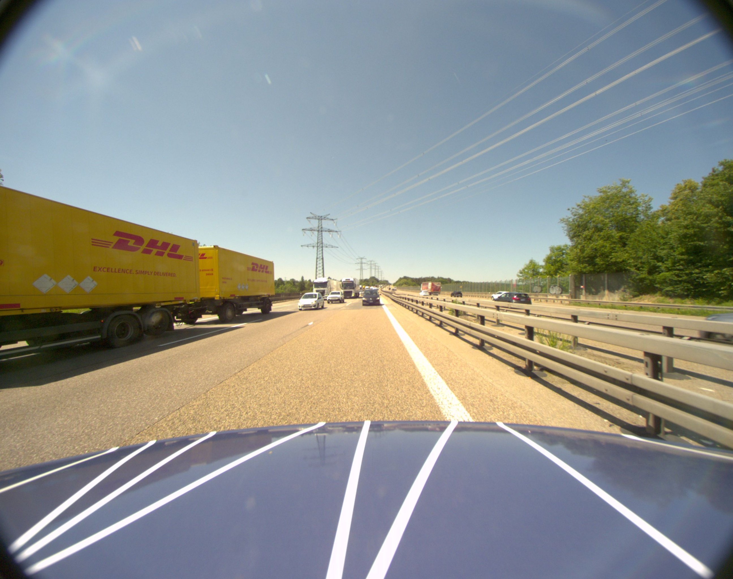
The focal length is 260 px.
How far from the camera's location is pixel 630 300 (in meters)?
27.4

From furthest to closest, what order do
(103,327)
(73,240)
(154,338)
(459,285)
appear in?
1. (459,285)
2. (154,338)
3. (103,327)
4. (73,240)

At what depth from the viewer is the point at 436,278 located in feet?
221

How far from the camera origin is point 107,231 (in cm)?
757

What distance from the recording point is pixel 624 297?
28184mm

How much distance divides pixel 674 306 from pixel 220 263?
32.4m

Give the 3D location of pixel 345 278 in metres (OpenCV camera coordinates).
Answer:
(-4.20, -2.67, 49.04)

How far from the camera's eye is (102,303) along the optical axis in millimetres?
7363

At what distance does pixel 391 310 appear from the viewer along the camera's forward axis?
20.0 metres

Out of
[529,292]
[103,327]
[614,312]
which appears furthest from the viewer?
[529,292]

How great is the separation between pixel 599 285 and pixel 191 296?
40050 mm

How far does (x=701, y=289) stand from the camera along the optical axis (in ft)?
70.3

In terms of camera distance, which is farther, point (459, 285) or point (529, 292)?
point (459, 285)

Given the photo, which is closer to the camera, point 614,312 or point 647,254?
point 614,312

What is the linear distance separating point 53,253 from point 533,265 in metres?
52.5

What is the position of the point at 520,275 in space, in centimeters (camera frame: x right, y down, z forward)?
(2838, -314, 4795)

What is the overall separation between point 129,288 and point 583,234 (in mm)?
40539

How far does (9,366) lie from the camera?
21.5 ft

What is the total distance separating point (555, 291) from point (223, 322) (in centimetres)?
3919

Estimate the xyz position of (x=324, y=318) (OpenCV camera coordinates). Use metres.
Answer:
(-2.64, 1.58, 15.52)

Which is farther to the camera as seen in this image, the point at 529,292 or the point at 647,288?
the point at 529,292

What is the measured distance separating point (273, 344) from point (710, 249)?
3323cm

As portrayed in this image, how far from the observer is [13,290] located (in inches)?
219
